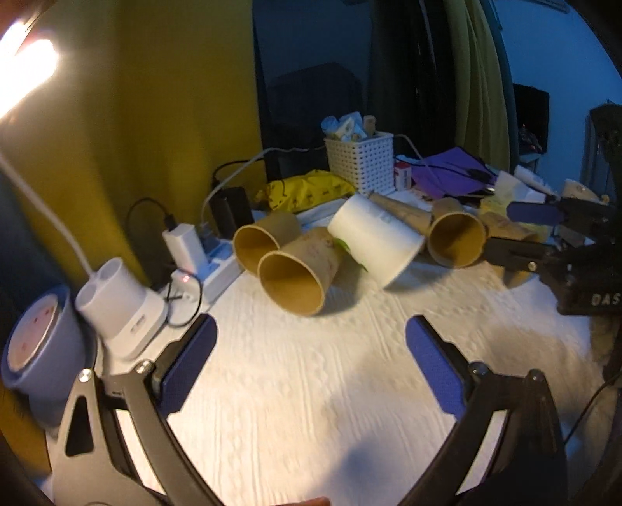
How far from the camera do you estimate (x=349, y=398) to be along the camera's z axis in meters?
0.160

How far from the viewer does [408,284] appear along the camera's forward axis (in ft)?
0.812

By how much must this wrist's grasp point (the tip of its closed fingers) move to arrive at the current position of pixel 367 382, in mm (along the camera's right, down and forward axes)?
(47, 69, 38)

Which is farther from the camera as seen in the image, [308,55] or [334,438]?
[308,55]

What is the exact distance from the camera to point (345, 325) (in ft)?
0.722

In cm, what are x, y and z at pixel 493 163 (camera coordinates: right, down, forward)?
(81.4, -39.7, 76.7)

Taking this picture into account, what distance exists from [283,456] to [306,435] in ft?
0.081

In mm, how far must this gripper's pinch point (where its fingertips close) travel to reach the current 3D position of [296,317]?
111

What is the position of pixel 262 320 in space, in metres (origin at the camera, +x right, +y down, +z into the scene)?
(-0.049, 0.069, 0.239)

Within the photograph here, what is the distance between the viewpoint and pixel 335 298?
0.251m

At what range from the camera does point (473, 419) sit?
43mm

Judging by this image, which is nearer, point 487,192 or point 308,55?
point 487,192

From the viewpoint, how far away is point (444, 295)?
0.224 m

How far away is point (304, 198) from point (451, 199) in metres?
0.211

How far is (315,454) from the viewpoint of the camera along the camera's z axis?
0.125m

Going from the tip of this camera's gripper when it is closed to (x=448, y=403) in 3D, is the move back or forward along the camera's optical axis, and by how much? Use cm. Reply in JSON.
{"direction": "back", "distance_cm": 6.8}

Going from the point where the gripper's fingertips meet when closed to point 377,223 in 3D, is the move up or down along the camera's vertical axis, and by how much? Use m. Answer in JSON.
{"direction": "up", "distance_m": 0.063}

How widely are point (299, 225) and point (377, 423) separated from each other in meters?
0.255

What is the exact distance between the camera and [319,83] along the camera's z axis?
1.644ft

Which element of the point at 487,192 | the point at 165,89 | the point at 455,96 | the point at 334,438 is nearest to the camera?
the point at 334,438

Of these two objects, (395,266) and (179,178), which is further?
(179,178)

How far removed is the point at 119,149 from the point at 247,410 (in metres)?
0.309

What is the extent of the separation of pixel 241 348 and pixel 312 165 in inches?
14.16

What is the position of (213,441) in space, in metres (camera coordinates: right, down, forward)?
(-0.076, 0.148, 0.133)

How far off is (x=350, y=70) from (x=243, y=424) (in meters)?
0.882

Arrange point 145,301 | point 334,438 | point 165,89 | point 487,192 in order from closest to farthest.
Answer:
point 334,438, point 165,89, point 145,301, point 487,192

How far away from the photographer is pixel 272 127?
39.0 centimetres
